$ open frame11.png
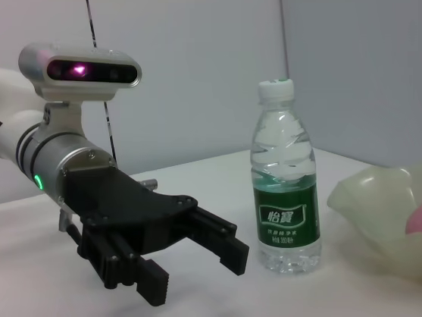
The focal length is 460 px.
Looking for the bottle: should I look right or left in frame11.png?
right
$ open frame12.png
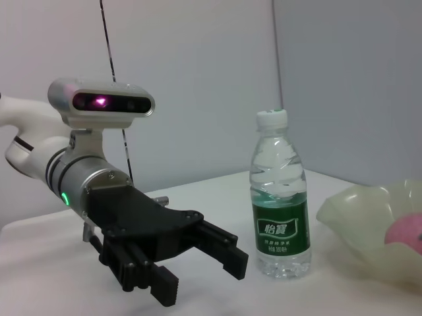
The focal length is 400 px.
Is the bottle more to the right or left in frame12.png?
right
